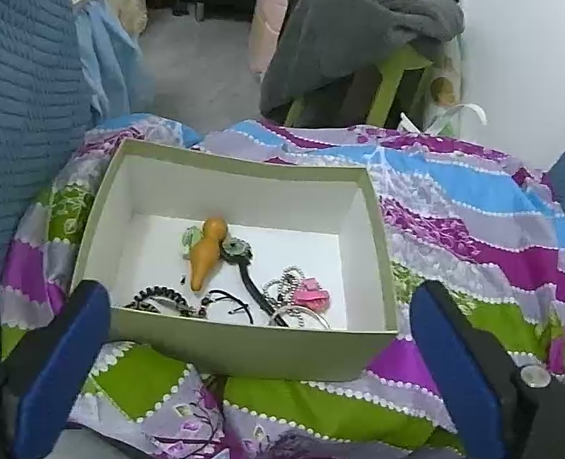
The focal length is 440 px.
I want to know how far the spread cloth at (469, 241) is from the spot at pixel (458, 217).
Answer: 3.7 centimetres.
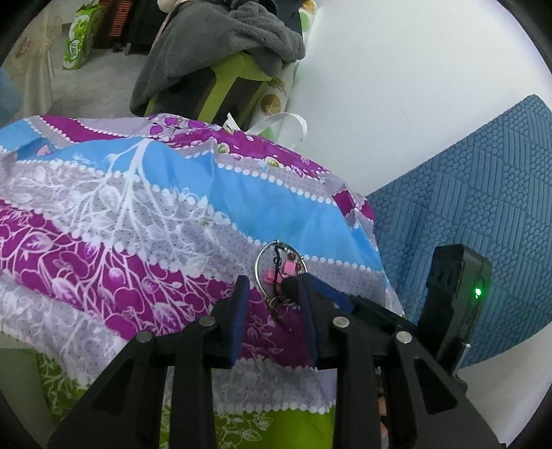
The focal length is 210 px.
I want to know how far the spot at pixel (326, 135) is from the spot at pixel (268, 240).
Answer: 41.9 centimetres.
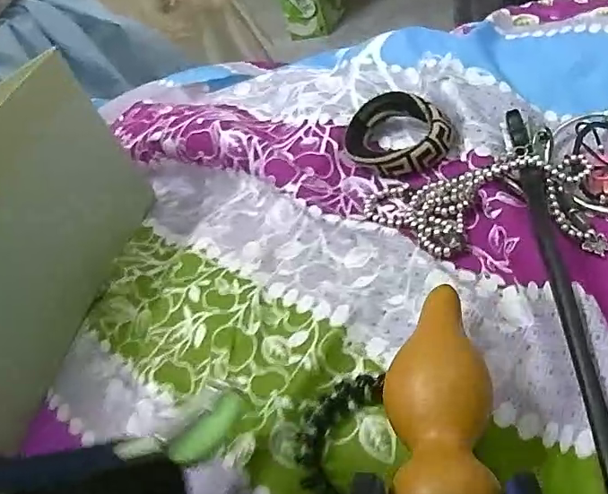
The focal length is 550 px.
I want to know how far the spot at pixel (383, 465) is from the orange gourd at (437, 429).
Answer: 4.3 centimetres.
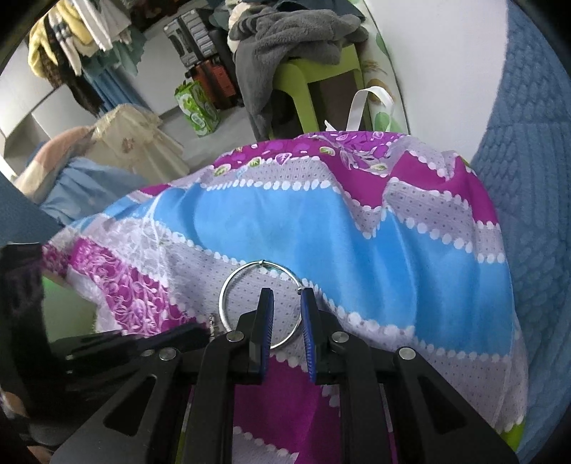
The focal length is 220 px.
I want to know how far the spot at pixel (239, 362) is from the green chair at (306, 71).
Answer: 50.2 centimetres.
